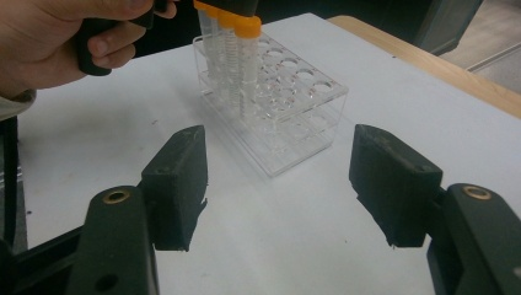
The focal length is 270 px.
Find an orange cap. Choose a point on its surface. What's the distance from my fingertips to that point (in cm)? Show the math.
Where the fingertips would meet: pixel (281, 163), depth ~ 11.2 cm
Orange cap: pixel (246, 23), depth ~ 20.2 cm
Forward = object depth - fingertip depth = 20.2 - 11.2 = 9.0 cm
Right of the fingertips ~ -1.9 cm
Down from the fingertips ~ -10.0 cm
Total distance = sqrt(forward**2 + right**2 + down**2) = sqrt(9.0**2 + (-1.9)**2 + (-10.0)**2) = 13.6 cm
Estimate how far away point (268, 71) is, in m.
0.253
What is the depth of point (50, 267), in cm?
6.3
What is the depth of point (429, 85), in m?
0.364
